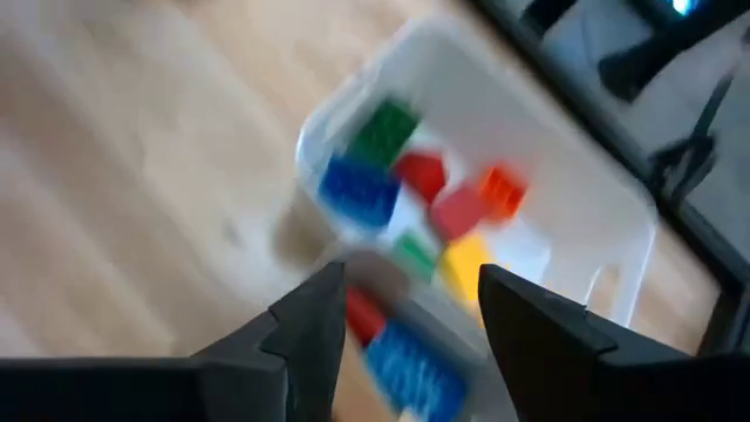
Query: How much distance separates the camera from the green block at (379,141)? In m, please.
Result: 0.254 metres
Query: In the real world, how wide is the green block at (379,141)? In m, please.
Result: 0.029 metres
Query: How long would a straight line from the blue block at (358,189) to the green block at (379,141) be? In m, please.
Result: 0.040 metres
